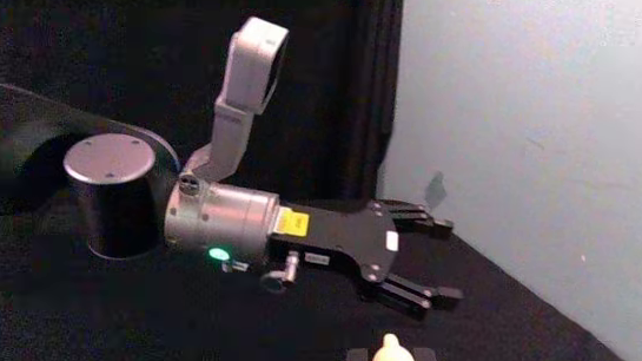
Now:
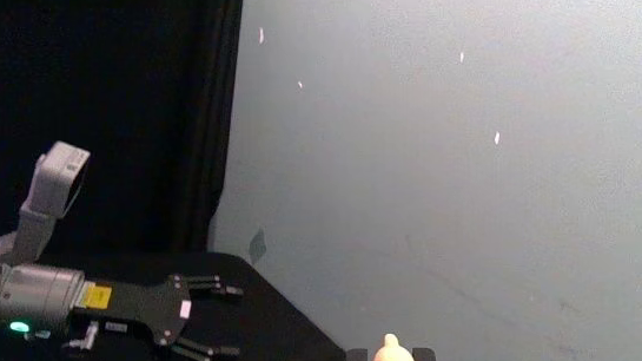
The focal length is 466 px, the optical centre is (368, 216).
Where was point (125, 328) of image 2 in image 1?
[326, 260]
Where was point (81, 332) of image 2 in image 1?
[281, 262]
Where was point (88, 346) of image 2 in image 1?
[290, 277]
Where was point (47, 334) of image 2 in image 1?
[245, 266]
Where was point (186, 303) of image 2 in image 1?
[392, 234]
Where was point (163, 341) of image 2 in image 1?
[371, 276]
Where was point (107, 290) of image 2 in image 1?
[305, 217]
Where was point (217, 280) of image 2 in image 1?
[422, 209]
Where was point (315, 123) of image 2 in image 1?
[508, 35]
